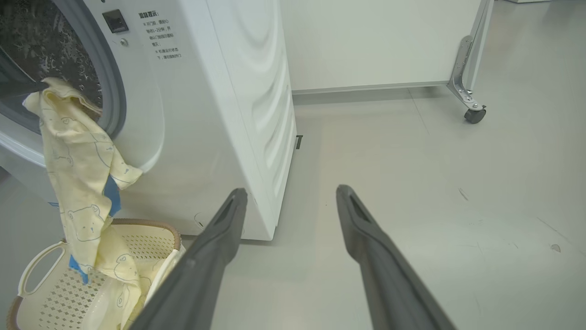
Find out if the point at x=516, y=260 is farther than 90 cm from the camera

No

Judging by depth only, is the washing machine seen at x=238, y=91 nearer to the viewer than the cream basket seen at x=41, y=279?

Yes

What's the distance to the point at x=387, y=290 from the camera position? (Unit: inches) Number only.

2.5

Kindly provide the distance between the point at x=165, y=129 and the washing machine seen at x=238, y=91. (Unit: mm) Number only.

111

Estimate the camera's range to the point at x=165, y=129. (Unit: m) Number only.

0.309

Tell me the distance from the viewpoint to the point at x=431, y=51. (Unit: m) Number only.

0.779

